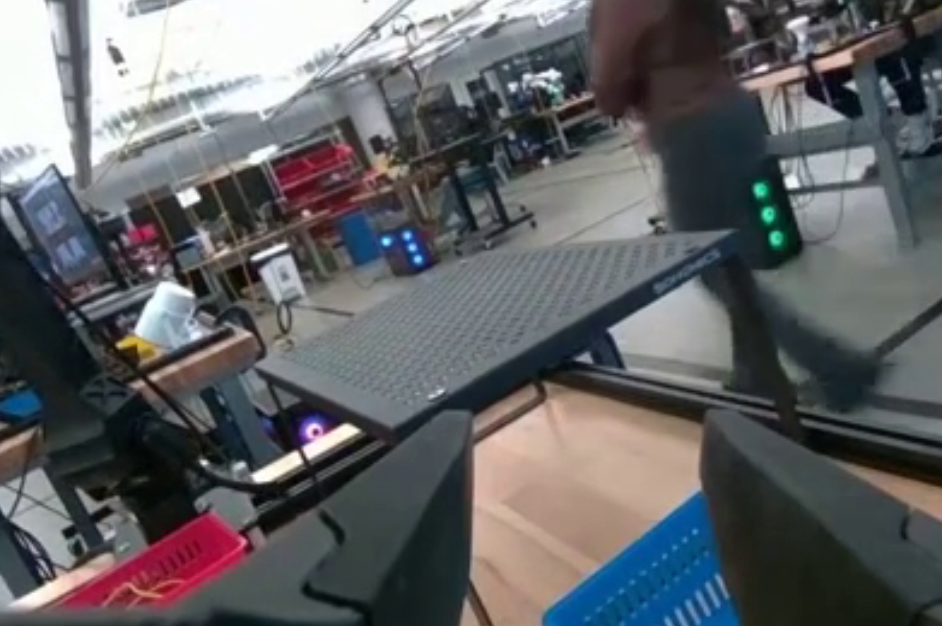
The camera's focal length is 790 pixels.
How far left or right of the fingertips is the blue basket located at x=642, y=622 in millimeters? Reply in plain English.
The lateral shift required before the jaws line up with the blue basket located at x=642, y=622 is 43 millimetres to the right.
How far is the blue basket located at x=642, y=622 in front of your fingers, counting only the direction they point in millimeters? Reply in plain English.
Depth-wise, along the approach, the blue basket located at x=642, y=622 lies in front of the fingers by 188 millimetres.
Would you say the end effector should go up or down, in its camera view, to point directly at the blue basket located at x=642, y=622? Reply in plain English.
Going by the hand-eye camera, the hand must shift toward the blue basket located at x=642, y=622 down.
